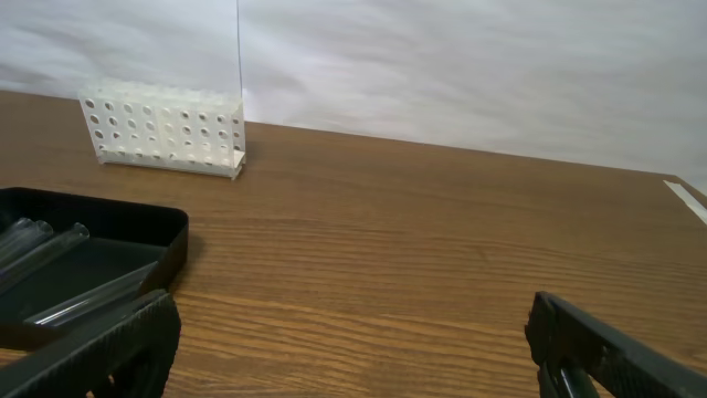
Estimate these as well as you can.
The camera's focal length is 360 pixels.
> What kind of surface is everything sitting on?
A wood-grain tabletop
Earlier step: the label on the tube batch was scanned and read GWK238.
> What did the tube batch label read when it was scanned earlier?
GWK238
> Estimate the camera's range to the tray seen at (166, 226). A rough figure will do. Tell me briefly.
It's roughly 33 centimeters from the lens.
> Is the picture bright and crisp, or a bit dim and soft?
It is a bit dim and slightly soft, though everything is still easy to make out.
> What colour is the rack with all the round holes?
White
